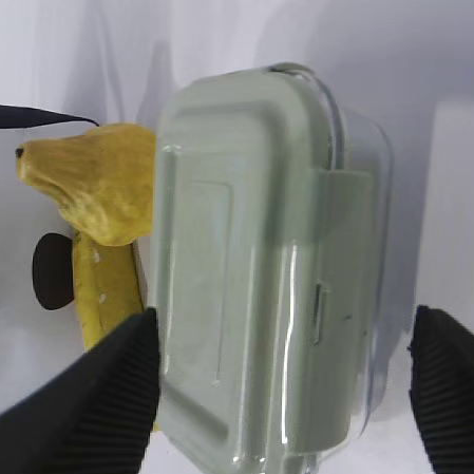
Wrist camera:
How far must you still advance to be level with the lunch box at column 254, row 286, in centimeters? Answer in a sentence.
The approach-axis offset between the TCP and the lunch box at column 254, row 286 is 3.6 cm.
